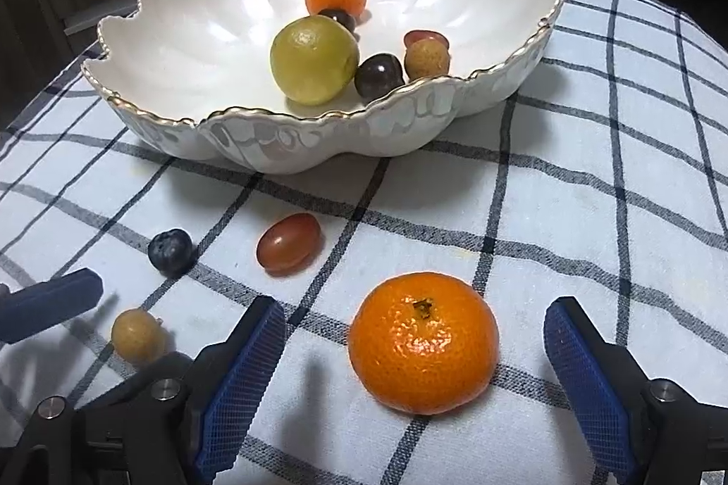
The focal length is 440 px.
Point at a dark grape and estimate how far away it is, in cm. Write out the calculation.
Location: (382, 74)
Edges: (355, 87), (400, 64)
Size in the image = √((400 - 355)² + (87 - 64)²) = 51 px
Real size ≈ 2.7 cm
Distance = focal length × real size / size in the image = 440 × 2.7 / 51 = 23.3 cm
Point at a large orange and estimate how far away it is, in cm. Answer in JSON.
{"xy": [421, 335], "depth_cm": 11.4}
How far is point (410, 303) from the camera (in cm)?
12.1
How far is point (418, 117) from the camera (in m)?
0.155
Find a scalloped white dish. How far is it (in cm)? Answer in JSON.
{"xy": [187, 77], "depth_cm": 25.3}
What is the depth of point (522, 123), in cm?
22.8
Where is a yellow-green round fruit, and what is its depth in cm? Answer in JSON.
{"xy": [316, 55], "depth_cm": 20.5}
